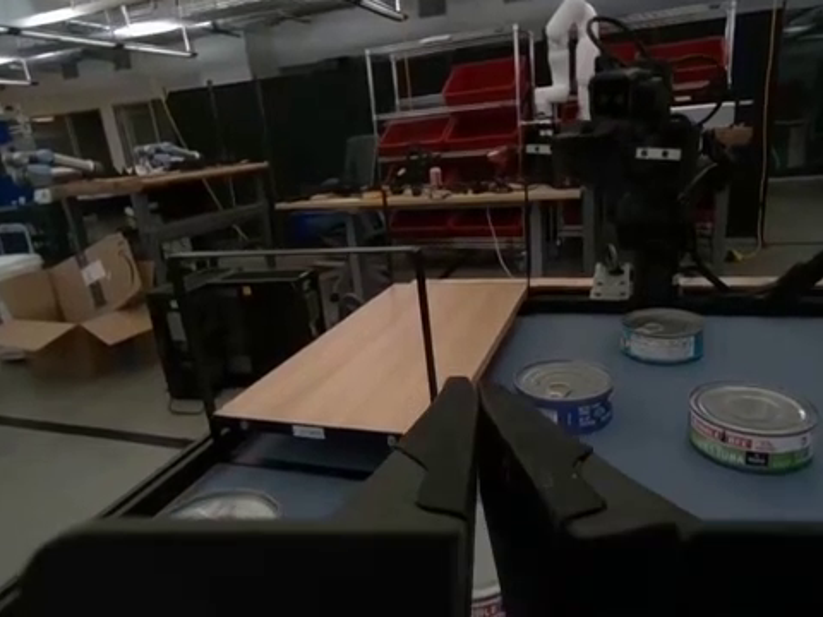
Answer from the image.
In the wrist view, the vertical jog that puts the tool tip in line with the green-labelled tuna tin seen at (750, 431) is 15 cm down.
